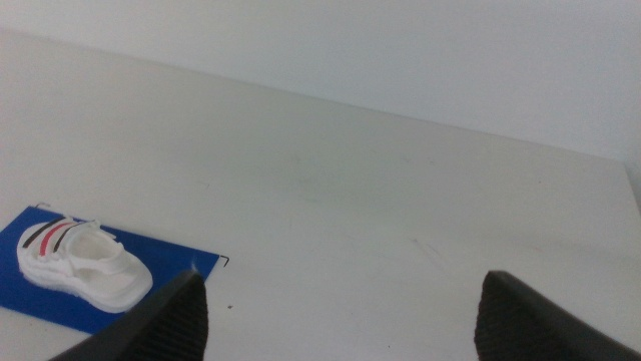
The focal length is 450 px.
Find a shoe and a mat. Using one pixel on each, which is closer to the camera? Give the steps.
Shoe: at (86, 266), depth ≈ 35.2 cm
Mat: at (171, 255), depth ≈ 40.9 cm
Depths: 35.2 < 40.9
Answer: shoe
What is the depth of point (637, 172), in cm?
58.3
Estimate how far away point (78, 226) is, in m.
0.373
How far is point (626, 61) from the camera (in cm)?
51.2
